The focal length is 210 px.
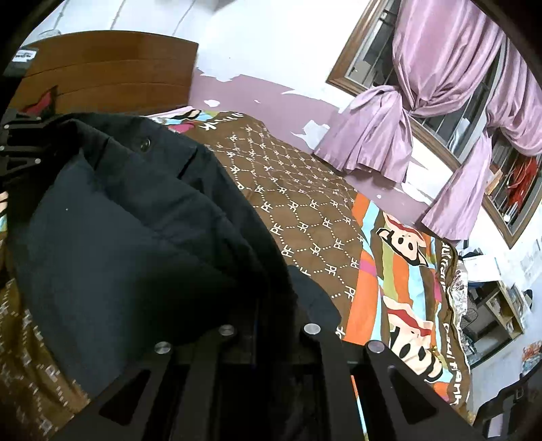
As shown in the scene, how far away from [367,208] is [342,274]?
0.574 m

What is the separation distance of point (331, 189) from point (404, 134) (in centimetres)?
58.2

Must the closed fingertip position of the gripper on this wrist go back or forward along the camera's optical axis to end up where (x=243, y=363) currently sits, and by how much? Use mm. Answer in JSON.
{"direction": "back", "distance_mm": 70}

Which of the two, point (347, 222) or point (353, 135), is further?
point (353, 135)

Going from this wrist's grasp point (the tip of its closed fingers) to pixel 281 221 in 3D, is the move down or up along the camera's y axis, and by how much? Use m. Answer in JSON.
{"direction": "up", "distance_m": 0.074}

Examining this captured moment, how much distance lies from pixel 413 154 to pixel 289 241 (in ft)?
3.180

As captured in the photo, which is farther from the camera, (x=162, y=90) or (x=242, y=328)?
(x=162, y=90)

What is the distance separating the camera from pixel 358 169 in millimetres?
1046

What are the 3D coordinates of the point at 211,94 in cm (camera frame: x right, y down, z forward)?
(-37.2, -95.4, 112.0)

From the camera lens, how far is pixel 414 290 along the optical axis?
63.2cm

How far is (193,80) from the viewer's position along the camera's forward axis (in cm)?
108.6

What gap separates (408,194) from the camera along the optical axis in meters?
0.993

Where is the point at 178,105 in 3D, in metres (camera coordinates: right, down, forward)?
(-0.596, -0.875, 1.097)

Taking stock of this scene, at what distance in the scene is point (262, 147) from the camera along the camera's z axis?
0.850 metres

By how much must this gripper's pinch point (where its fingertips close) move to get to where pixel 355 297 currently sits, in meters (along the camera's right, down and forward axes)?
(0.182, 0.090, 0.259)

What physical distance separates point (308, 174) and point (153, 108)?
988 millimetres

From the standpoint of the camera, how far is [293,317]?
0.083 m

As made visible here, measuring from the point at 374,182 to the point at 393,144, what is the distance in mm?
260

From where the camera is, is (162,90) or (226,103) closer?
(162,90)

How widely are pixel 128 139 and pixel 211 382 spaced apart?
0.521 ft

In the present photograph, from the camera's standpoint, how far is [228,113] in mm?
940

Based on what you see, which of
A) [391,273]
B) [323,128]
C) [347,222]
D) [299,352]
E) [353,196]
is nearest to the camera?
[299,352]

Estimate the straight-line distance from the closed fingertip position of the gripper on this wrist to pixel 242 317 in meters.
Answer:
0.049

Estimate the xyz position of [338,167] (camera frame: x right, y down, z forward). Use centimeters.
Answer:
(37.7, -36.4, 100.4)

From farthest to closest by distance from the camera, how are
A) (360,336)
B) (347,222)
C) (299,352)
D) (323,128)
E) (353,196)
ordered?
(323,128) → (353,196) → (347,222) → (360,336) → (299,352)

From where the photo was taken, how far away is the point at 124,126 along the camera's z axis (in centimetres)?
11.7

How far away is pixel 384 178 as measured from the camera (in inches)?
40.07
